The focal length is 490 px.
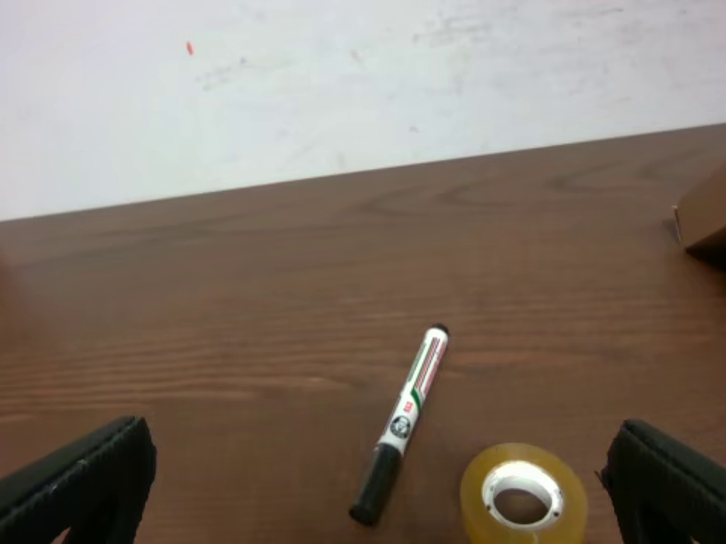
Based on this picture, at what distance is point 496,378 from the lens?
0.30 metres

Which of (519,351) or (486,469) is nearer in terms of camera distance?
(486,469)

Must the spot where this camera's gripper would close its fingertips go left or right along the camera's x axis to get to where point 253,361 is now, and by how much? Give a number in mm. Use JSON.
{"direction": "left", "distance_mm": 79}

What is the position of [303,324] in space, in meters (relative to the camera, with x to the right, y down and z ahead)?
(-0.045, 0.040, 0.379)

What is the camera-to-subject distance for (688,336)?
0.30 m

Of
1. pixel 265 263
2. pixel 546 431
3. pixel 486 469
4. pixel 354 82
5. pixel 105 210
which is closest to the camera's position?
pixel 486 469

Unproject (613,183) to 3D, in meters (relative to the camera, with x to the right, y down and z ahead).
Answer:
(0.252, -0.089, 0.486)

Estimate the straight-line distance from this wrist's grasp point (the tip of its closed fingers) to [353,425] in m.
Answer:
0.20

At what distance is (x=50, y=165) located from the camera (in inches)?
24.20

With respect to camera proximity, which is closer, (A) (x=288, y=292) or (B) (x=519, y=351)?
(B) (x=519, y=351)

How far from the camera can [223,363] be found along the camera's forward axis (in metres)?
0.36

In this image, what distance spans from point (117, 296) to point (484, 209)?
359 millimetres

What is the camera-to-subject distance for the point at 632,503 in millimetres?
85

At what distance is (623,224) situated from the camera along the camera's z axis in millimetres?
422

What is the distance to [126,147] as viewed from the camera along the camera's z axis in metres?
0.60

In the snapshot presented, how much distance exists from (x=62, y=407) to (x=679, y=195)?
21.27 inches

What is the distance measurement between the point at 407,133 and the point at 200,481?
17.18 inches

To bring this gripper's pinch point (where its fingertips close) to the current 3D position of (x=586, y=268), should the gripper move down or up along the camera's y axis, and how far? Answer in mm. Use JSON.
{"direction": "up", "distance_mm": 37}

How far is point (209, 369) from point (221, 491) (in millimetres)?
104

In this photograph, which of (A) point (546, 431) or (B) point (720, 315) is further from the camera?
(B) point (720, 315)

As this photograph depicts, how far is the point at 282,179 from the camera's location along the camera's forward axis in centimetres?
61.6

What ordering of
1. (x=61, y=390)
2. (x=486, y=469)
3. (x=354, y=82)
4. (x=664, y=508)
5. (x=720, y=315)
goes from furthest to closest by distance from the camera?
(x=354, y=82), (x=61, y=390), (x=720, y=315), (x=486, y=469), (x=664, y=508)

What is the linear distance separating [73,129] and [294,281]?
1.219 feet

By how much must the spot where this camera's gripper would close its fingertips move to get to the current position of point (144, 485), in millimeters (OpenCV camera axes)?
(-45, 8, 2)

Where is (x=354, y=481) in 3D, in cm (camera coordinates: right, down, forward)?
(-0.4, 11.1, 26.0)

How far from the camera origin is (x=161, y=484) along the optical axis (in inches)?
10.96

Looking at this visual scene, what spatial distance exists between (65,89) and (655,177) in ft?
2.12
